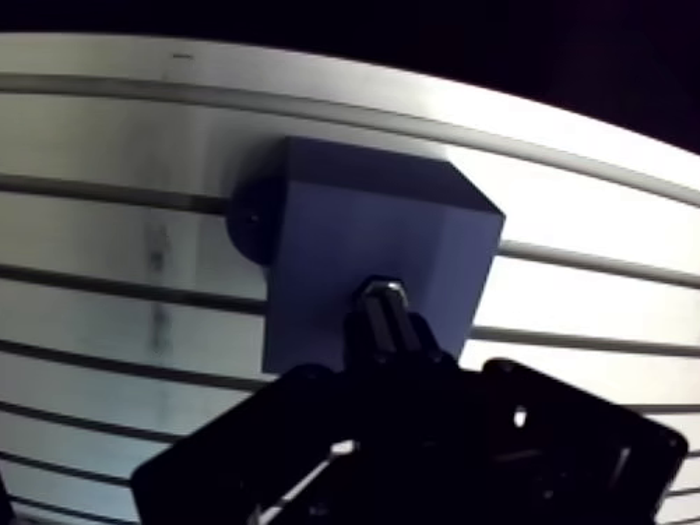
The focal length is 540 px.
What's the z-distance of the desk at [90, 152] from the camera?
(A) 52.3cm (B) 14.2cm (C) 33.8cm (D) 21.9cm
(D) 21.9cm
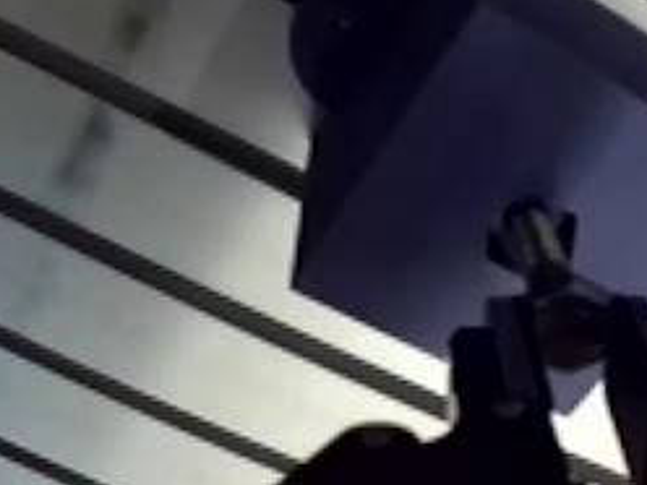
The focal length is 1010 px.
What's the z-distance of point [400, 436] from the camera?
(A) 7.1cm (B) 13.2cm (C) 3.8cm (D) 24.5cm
(B) 13.2cm
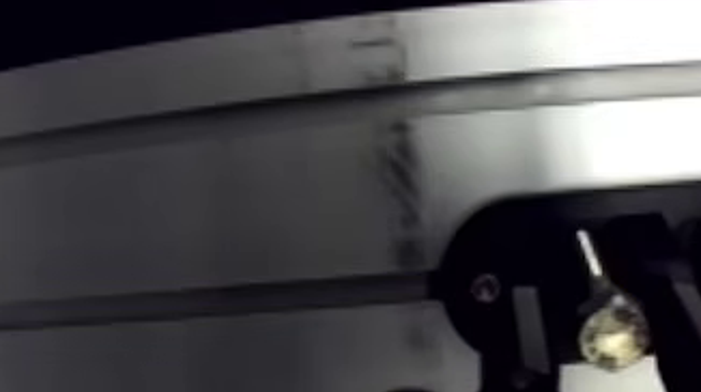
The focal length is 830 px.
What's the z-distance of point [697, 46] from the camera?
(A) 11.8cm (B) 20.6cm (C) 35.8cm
(B) 20.6cm
